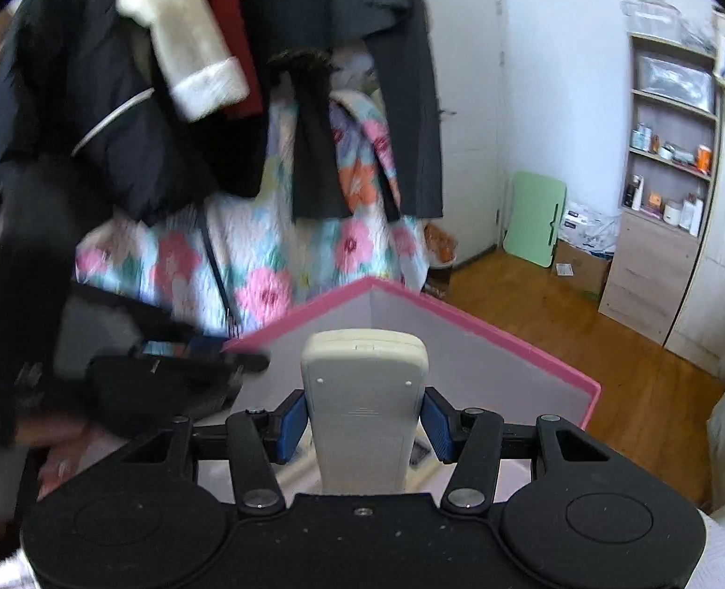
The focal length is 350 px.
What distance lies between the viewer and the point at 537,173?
6.500ft

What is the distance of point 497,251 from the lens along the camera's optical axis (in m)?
2.371

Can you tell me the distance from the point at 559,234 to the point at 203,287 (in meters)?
1.944

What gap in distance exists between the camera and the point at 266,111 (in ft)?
1.962

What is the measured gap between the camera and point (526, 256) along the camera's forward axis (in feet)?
7.428

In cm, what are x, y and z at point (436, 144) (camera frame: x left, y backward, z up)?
(-19.4, -84.2, 39.9)

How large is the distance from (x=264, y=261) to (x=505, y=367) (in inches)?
27.92

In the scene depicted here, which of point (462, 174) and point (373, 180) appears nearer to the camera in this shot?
point (373, 180)

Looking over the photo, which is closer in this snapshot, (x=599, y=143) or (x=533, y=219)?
(x=599, y=143)

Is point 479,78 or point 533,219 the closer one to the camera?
point 479,78

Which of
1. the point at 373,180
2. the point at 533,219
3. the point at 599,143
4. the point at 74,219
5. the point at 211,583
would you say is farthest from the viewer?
the point at 533,219

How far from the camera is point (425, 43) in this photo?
2.351 feet

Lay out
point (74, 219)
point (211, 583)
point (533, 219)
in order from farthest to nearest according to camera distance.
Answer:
point (533, 219) > point (74, 219) > point (211, 583)

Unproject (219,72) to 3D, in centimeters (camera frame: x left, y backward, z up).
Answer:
(22.4, -43.2, 35.5)

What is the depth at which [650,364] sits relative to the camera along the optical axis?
1.267 meters

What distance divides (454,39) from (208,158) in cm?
157.1

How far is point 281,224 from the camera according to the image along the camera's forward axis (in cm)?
83.7

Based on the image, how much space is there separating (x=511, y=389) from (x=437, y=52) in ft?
5.699

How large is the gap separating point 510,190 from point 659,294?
1249mm

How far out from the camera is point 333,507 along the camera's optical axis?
5.3 centimetres

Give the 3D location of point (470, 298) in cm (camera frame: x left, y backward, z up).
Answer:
(-59.7, -185.0, -1.8)

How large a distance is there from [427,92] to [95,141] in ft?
2.480

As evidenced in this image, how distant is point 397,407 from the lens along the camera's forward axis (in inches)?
4.67
